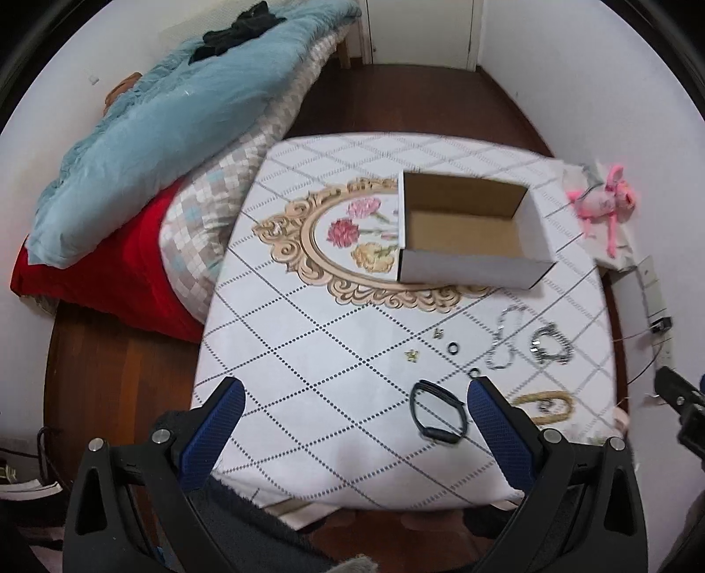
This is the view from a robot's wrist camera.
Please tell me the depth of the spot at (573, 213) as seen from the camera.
13.3 in

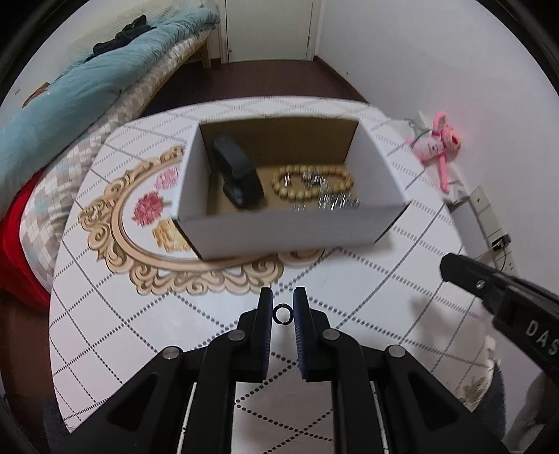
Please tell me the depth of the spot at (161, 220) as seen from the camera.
8.3 in

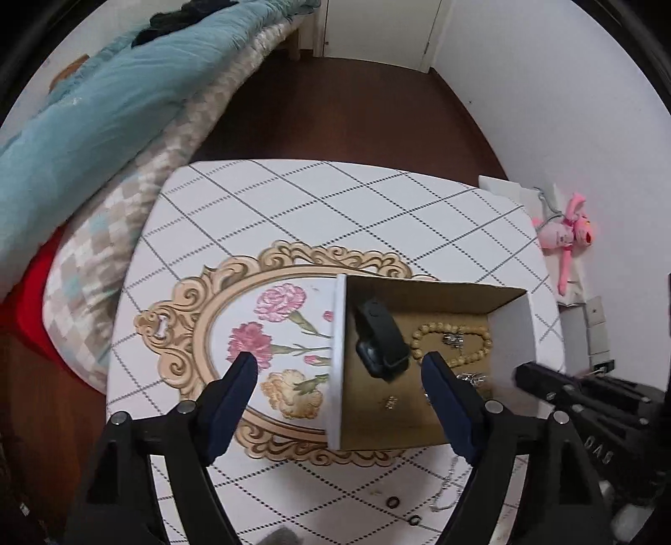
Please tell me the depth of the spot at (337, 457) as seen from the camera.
7.5 in

